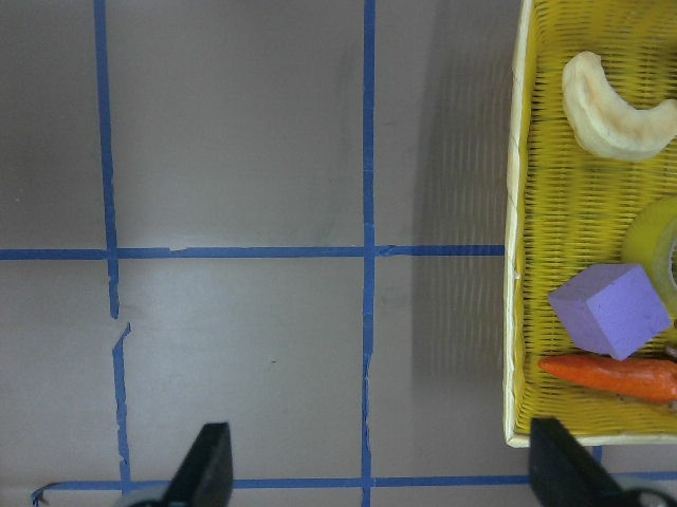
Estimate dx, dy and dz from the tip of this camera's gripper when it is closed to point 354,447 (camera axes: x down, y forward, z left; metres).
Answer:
(0.136, 0.335, -0.003)

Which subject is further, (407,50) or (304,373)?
(304,373)

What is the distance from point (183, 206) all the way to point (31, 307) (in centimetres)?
18.1

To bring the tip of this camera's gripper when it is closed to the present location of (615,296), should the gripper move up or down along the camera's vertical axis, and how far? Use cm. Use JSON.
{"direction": "up", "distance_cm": 2.4}

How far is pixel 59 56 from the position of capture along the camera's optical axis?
17.42 inches

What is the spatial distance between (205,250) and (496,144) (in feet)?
0.958

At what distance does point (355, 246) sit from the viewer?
1.540 feet

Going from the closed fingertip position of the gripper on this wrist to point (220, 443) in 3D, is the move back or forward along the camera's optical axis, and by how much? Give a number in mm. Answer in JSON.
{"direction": "back", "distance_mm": 27}

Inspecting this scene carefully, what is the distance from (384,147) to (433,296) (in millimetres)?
150

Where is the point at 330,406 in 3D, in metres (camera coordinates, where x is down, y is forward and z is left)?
(0.151, 0.490, 0.009)

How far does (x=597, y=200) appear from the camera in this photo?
1.517 feet

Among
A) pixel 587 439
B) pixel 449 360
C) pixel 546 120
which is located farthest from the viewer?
pixel 449 360

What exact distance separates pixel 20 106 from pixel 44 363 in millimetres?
246

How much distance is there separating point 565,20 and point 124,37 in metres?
0.389

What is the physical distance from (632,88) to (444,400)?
13.50 inches

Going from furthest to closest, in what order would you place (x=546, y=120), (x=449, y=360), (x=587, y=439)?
1. (x=449, y=360)
2. (x=546, y=120)
3. (x=587, y=439)

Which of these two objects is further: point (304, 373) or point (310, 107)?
point (304, 373)

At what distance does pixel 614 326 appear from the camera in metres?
0.403

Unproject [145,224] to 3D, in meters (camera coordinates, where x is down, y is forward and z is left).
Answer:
(-0.029, 0.464, 0.184)

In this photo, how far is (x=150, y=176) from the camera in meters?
0.458

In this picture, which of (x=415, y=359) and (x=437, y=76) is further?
(x=415, y=359)

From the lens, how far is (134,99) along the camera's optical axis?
44.9cm

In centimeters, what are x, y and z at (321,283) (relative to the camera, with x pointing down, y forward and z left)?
(2.7, 47.4, 1.8)

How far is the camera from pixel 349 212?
46.5 cm

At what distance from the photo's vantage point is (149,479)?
0.498m

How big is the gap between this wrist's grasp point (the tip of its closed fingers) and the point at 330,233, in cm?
31.8

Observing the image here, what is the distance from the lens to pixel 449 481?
0.502 meters
